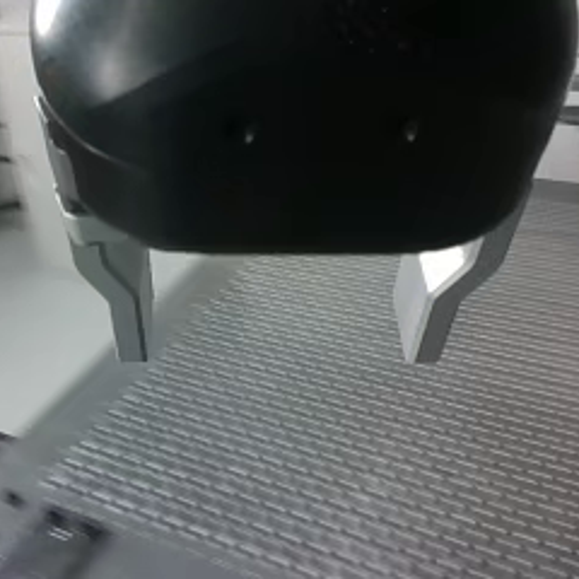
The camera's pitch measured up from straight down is 58 deg.
